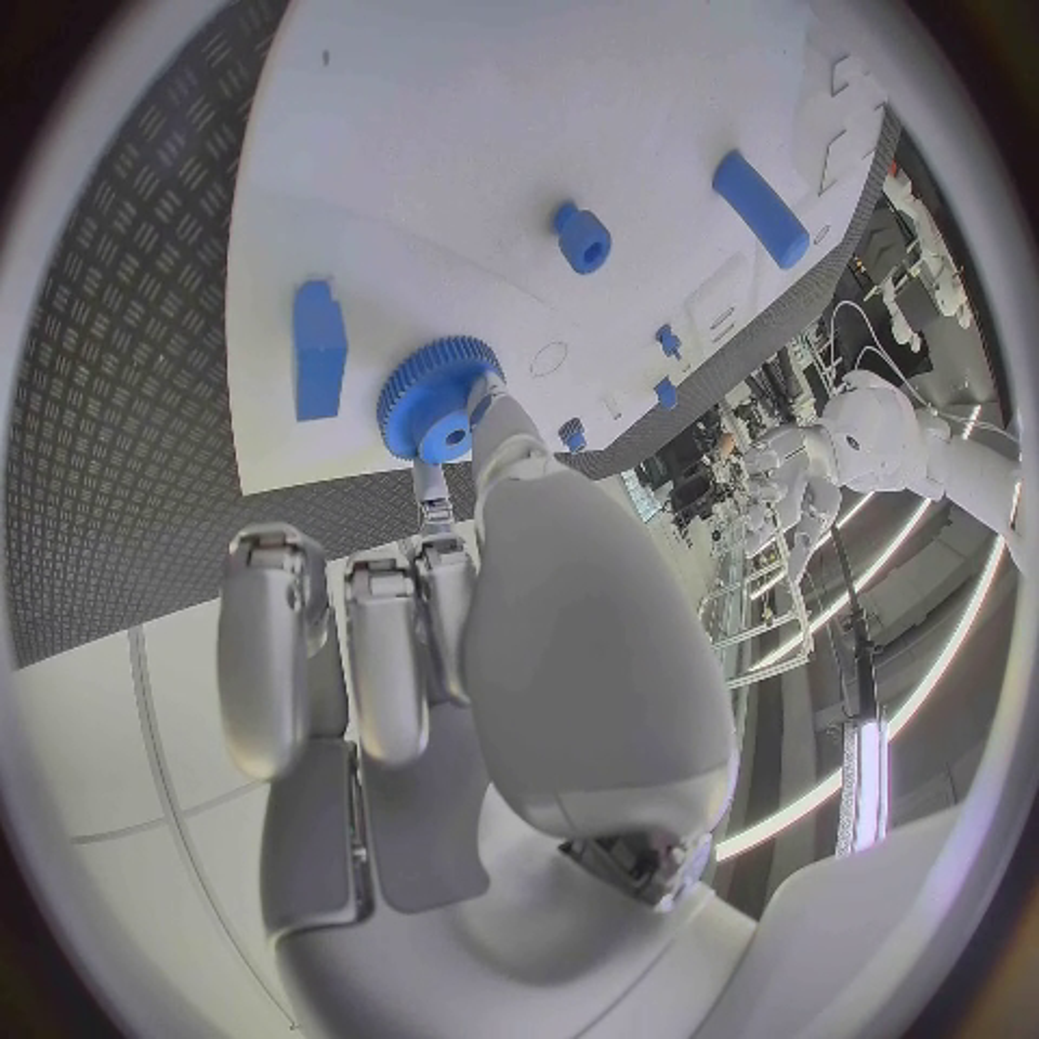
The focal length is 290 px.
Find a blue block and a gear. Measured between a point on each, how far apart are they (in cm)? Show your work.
Blue block: pixel (321, 349), depth ≈ 5.5 cm
Gear: pixel (442, 395), depth ≈ 11.3 cm
Offset across the image ≈ 1.8 cm
Depth offset = 11.3 - 5.5 = 5.8 cm
Straight-line distance = √(offset across the image² + depth offset²) = √(1.8² + 5.8²) = 6.1 cm
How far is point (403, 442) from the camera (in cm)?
12.4
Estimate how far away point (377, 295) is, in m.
0.075
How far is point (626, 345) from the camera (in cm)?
17.9
